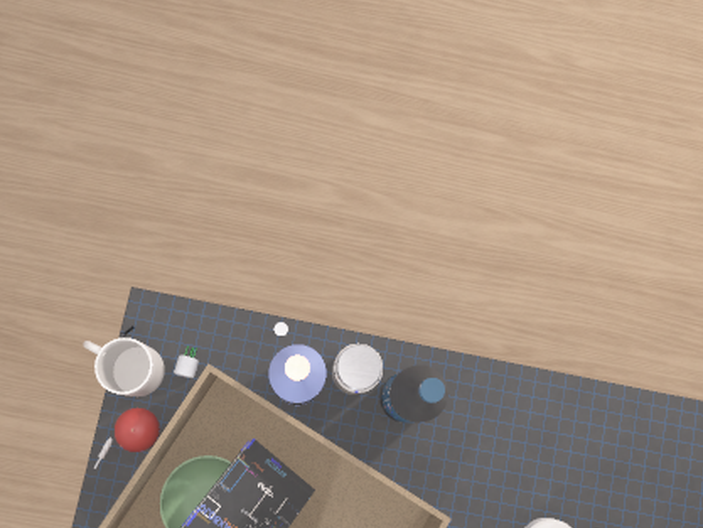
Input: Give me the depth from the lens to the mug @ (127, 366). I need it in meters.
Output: approximately 1.36 metres
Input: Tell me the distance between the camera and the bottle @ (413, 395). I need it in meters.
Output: approximately 1.14 metres
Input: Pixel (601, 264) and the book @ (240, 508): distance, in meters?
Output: approximately 1.24 metres
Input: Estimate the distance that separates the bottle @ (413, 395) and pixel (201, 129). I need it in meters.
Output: approximately 1.23 metres
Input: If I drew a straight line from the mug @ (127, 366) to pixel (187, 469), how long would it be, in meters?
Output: approximately 0.18 metres
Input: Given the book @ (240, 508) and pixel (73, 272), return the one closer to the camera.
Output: the book @ (240, 508)
